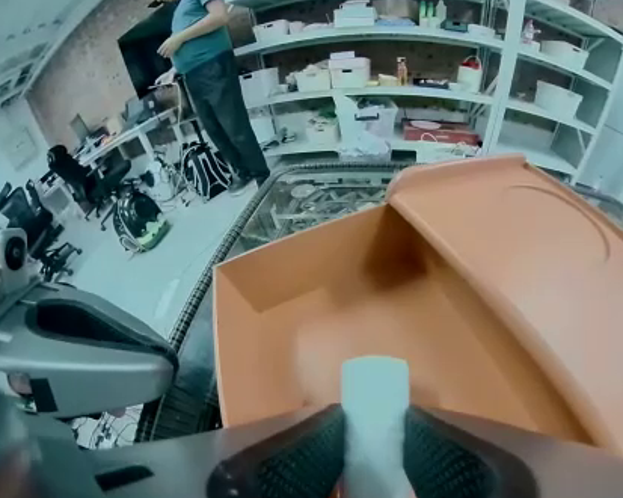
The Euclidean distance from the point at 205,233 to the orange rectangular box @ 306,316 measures 169cm.
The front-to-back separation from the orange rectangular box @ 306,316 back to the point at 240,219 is 12cm.
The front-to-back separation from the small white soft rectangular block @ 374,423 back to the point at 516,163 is 6cm.
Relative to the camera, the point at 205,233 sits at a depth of 166cm.
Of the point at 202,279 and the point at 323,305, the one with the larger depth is the point at 202,279.
